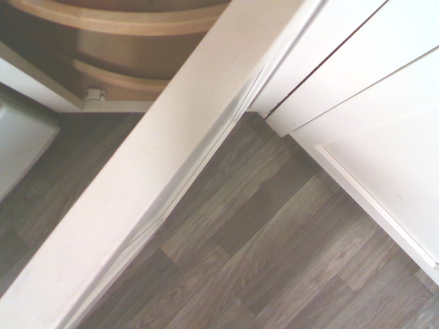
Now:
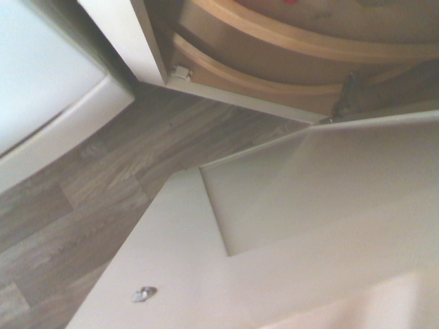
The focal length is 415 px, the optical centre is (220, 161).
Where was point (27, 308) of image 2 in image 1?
out of view
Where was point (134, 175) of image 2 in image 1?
hidden
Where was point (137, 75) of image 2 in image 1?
[49, 105]
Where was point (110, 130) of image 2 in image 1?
[49, 165]
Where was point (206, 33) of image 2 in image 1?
[105, 53]
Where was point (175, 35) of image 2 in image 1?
[74, 61]
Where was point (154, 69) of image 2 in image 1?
[50, 92]
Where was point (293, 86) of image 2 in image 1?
hidden
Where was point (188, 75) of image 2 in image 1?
[101, 95]
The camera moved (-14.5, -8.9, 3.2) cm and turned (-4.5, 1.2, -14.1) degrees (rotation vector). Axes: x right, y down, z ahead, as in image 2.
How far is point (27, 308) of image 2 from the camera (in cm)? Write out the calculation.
Match in image 1: out of view, so can't triangulate
Estimated depth ≈ 86.9 cm
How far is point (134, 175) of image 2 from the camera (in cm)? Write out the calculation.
Match in image 1: hidden, so can't triangulate
Estimated depth ≈ 86.5 cm
